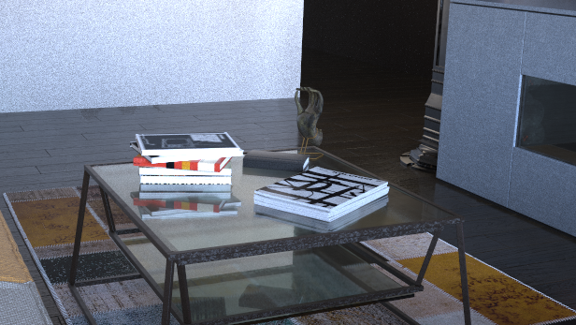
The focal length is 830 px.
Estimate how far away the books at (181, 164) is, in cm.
230.0
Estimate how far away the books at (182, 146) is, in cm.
231.3
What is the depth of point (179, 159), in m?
2.310
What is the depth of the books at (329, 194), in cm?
213.7
